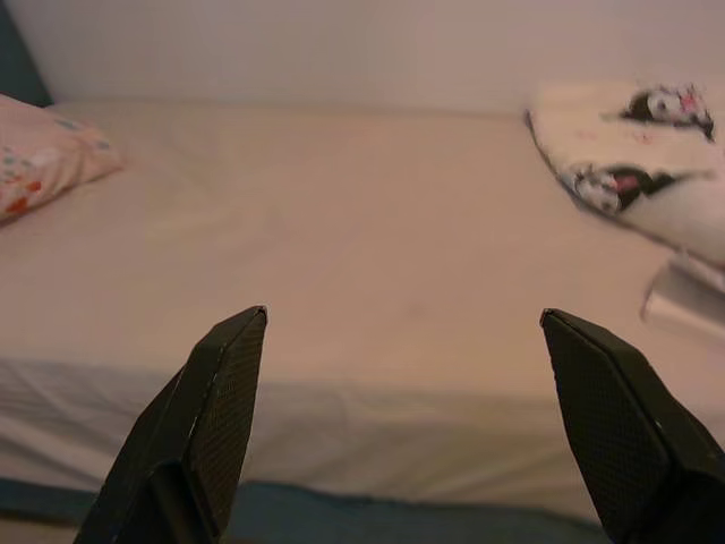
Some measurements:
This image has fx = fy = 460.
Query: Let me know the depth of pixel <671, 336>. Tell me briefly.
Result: Pixel <671, 336> lies at roughly 48.6 cm from the camera.
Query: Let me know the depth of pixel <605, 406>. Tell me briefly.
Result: Pixel <605, 406> lies at roughly 8.1 cm from the camera.
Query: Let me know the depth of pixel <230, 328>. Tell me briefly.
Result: Pixel <230, 328> lies at roughly 9.0 cm from the camera.
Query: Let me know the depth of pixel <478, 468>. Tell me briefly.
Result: Pixel <478, 468> lies at roughly 43.8 cm from the camera.
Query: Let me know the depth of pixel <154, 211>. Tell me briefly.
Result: Pixel <154, 211> lies at roughly 74.2 cm from the camera.
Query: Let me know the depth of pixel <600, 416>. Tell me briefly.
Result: Pixel <600, 416> lies at roughly 8.3 cm from the camera.
